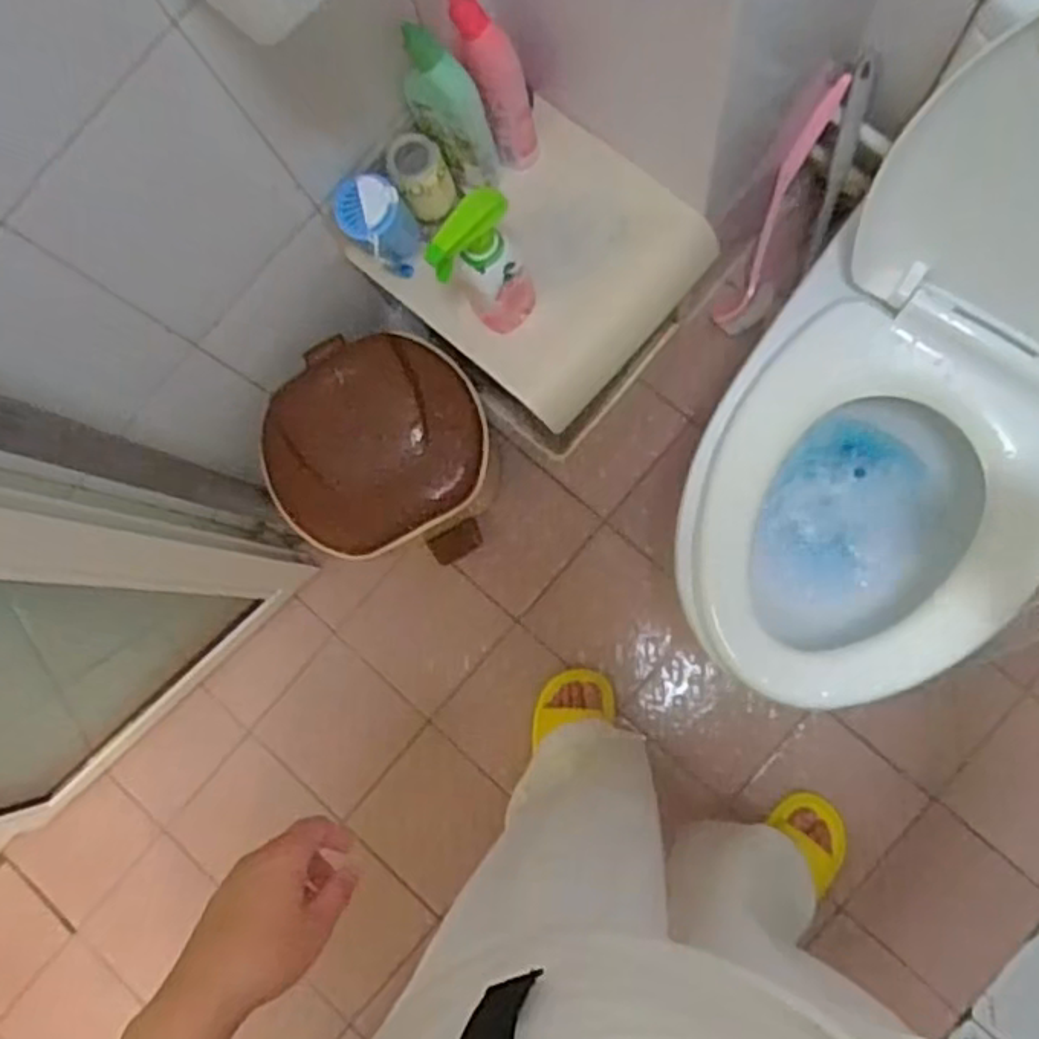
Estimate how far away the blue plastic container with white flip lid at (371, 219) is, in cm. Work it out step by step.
Edges: (337, 187), (412, 275)
Real size ~ 13.1 cm
Apparent size = sqrt((412 - 337)**2 + (275 - 187)**2) = 116 px
Focal length ~ 870 px
Distance = focal length * real size / apparent size = 870 * 13.1 / 116 = 98.2 cm
